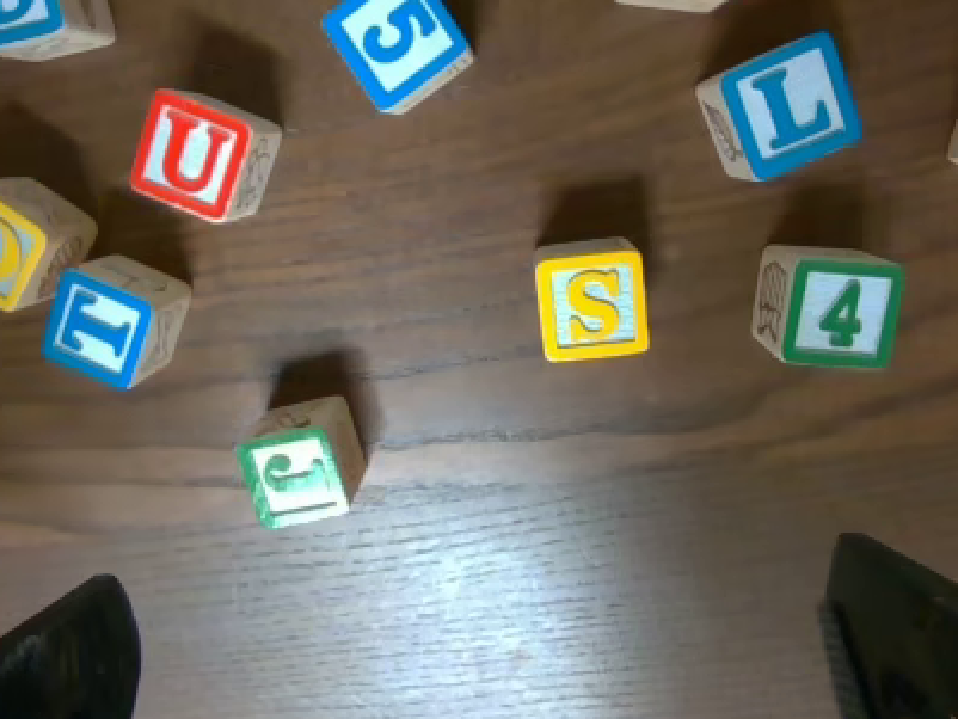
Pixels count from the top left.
If a flashlight at the red-faced cube @ <209, 146> were aimed straight at the yellow cube @ <17, 235>, which way across the photo would its beam point, right or left? left
Trading the positions of the yellow cube @ <17, 235> and the red-faced cube @ <209, 146>, which of them, the red-faced cube @ <209, 146> or the yellow cube @ <17, 235>, moves to the right? the yellow cube
With the least rotation, the arm should get the green-faced cube @ <830, 290> off the edge of the image. Should the camera yaw right or left? left
To get the green-faced cube @ <830, 290> more centred, should the arm rotate the camera a bit right? yes
